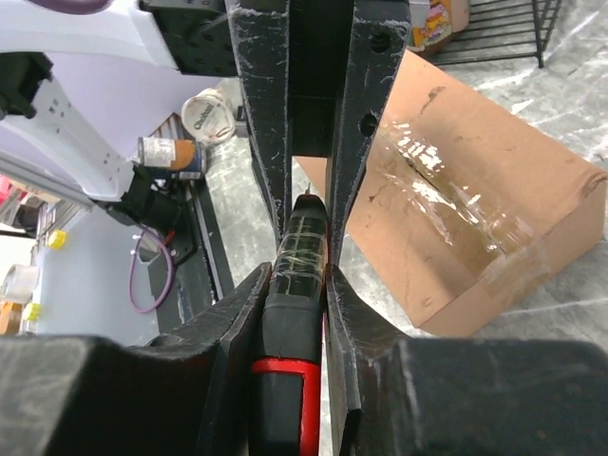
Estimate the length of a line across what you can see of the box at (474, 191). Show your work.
Real span ≈ 16.8 cm
Opposite edges: (403, 307), (519, 120)
Span in pixels = √((519 - 403)² + (307 - 120)²) = 220 px
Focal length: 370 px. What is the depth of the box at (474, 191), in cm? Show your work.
Distance from the camera = focal length · real span / span in pixels = 370 · 16.8 / 220 = 28.3 cm
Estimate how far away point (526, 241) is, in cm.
25.0
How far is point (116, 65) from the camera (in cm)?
72.3
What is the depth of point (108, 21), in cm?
24.4
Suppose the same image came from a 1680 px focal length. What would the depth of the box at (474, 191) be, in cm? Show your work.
Distance from the camera = focal length · real span / span in pixels = 1680 · 16.8 / 220 = 128.3 cm
